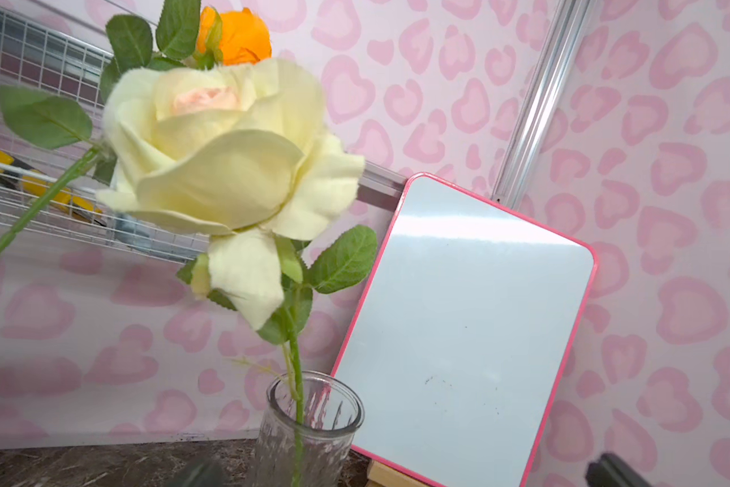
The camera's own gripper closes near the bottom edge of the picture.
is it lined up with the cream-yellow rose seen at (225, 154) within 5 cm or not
Nope

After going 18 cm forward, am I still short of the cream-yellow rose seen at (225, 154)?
Nope

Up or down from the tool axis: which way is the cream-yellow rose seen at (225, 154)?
Up

